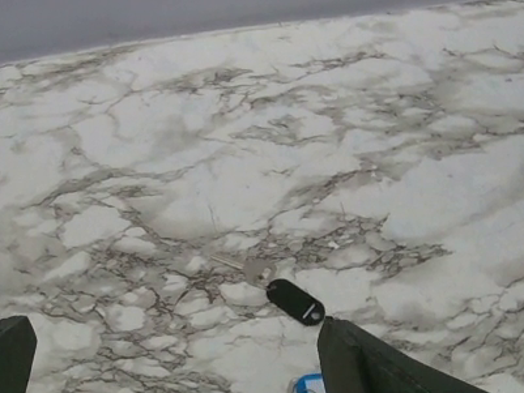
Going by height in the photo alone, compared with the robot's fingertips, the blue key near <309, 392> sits lower.
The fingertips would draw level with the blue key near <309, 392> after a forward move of 7.5 cm.
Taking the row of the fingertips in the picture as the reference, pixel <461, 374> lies below it.
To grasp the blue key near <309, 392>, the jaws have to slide right.
